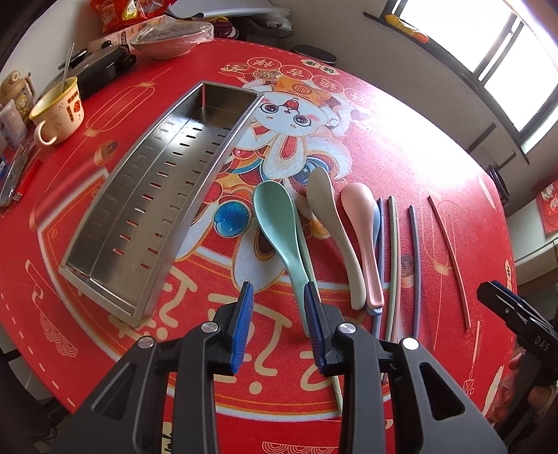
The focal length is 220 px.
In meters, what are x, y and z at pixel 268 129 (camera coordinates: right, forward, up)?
(-0.011, 0.264, 0.138)

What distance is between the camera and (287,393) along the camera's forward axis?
14.8 cm

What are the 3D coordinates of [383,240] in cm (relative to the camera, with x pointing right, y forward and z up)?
(12.0, 22.3, -0.9)

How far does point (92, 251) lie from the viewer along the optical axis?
147 mm

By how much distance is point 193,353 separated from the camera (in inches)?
2.40

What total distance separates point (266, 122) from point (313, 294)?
248 millimetres

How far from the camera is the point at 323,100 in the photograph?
0.328 metres

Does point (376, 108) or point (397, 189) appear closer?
point (397, 189)

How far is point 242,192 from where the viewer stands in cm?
21.7

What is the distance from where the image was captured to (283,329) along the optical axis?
17.1 cm

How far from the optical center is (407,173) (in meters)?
0.295

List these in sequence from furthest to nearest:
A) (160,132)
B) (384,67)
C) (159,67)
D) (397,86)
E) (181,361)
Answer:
(397,86) > (384,67) > (159,67) > (160,132) > (181,361)

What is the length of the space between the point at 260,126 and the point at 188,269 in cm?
20.3

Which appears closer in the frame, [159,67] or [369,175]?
[369,175]

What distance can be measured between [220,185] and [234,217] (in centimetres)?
4.0

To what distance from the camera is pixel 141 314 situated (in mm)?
116

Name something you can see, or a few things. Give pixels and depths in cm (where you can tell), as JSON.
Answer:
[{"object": "covered bowl", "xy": [171, 38]}, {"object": "green spoon", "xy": [279, 227], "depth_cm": 19.5}, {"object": "yellow mug", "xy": [58, 112]}, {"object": "beige spoon", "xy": [335, 231], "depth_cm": 20.2}, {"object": "steel slotted tray", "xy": [164, 196], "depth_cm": 19.6}, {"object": "pink spoon", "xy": [363, 231], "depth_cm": 20.9}]

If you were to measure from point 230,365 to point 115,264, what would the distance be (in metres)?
0.165
